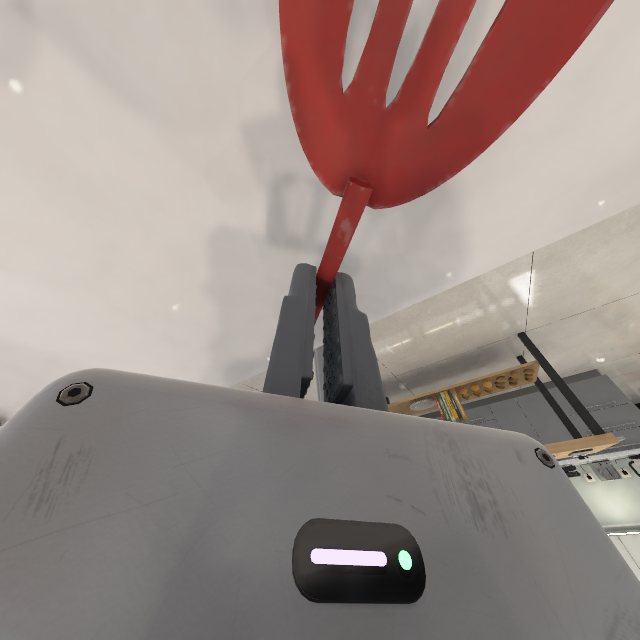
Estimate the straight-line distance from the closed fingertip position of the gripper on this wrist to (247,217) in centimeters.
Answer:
7.0

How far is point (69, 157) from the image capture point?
131 millimetres

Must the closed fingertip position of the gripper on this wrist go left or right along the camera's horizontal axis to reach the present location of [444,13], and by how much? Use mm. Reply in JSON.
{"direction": "right", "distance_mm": 30}

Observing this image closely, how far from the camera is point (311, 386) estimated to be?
8.401 ft

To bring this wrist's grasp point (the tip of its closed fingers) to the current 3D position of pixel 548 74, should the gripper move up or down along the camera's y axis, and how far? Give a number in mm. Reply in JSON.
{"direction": "up", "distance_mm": 27}

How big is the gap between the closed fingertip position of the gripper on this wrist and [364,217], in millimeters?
65

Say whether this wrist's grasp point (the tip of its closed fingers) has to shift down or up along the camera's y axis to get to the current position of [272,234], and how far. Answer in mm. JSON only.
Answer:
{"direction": "up", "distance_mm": 34}

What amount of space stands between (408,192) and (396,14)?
0.041 metres

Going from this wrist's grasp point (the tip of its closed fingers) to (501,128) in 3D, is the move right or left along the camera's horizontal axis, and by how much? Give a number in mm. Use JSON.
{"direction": "right", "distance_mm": 49}

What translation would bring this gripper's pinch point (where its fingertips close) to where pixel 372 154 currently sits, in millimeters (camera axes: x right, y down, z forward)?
(18, -26, -62)

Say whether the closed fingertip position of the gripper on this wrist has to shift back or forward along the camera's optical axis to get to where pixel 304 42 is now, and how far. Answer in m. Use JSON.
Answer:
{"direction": "back", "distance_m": 0.084}

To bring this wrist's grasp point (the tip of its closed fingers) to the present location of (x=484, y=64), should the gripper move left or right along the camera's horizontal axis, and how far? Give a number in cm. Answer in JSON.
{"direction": "right", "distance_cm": 4.2}

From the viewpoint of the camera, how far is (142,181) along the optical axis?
143 mm

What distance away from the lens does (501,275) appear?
1532 mm

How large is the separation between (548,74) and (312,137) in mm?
59

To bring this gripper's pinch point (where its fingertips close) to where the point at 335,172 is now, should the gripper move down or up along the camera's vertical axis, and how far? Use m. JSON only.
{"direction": "up", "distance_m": 0.022}

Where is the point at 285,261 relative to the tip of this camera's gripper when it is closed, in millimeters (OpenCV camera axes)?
(-29, -19, 55)

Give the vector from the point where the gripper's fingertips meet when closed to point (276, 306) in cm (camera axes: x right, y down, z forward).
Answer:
(-4.4, 1.6, 9.5)

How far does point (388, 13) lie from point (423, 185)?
0.041m

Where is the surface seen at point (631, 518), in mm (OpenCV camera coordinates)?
(3522, 2245, 2673)
